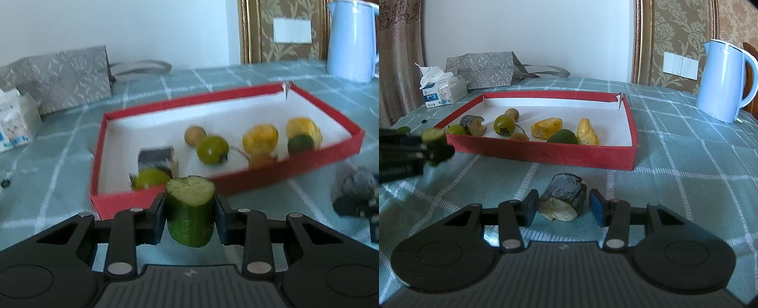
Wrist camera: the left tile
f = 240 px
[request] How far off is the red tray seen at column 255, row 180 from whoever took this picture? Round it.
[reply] 22 centimeters
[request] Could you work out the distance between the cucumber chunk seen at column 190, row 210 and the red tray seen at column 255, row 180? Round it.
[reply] 11 centimeters
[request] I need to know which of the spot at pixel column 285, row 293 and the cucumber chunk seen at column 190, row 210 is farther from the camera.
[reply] the cucumber chunk seen at column 190, row 210
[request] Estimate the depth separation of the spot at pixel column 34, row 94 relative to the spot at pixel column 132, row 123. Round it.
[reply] 7 centimeters
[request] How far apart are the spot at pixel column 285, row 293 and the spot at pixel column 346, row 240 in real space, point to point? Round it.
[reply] 4 centimeters
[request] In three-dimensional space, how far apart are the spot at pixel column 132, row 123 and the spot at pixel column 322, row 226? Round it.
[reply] 32 centimeters
